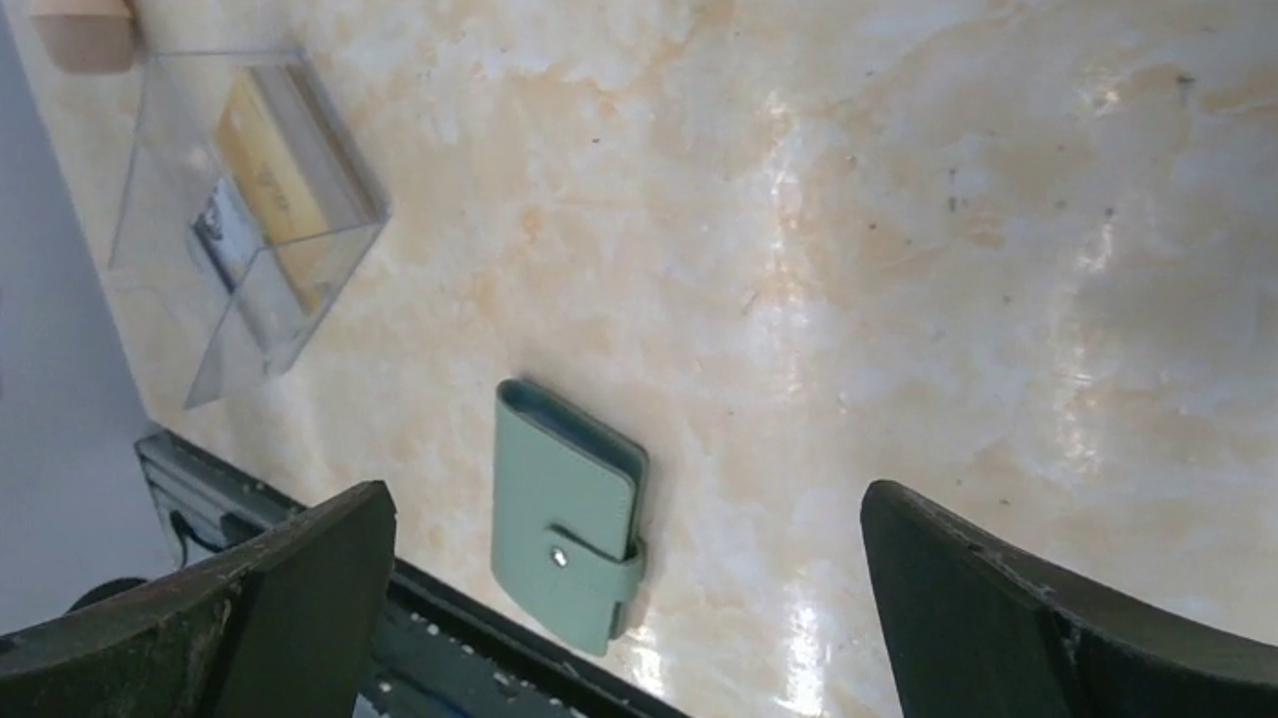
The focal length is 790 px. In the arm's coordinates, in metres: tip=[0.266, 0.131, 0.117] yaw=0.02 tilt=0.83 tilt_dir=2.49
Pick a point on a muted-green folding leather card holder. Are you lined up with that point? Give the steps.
Muted-green folding leather card holder: pixel (570, 468)
Spot straight below the gripper: (873, 353)
Offset right in the image ~ -0.110 m
Offset up in the image ~ -0.071 m
Image right, in the arm's axes = (cos(yaw), sin(yaw)) = (cos(0.02), sin(0.02)) = (1.000, 0.020)
Image up, in the arm's axes = (-sin(yaw), cos(yaw)) = (-0.020, 1.000)
Move = offset right * image right + offset up * image up = -0.110 * (1.000, 0.020) + (-0.071) * (-0.020, 1.000) = (-0.109, -0.073) m
New position = tip + move = (0.266, 0.131) + (-0.109, -0.073) = (0.157, 0.058) m
Distance to move = sqrt((-0.109)**2 + (-0.073)**2) = 0.131 m
Lined up (within 0.02 m)? 0.131 >= 0.02, so no
